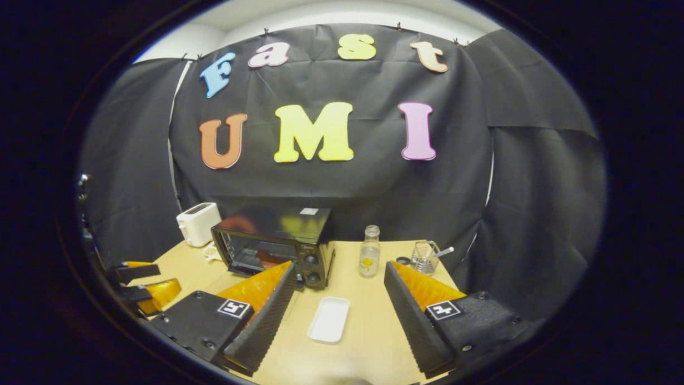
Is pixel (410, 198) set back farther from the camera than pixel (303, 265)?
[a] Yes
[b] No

[a]

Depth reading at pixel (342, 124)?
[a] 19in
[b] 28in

[b]

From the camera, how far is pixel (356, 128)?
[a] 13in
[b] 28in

[b]

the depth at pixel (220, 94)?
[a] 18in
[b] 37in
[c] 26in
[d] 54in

[c]

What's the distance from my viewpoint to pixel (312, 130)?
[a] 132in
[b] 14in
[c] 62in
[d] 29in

[d]

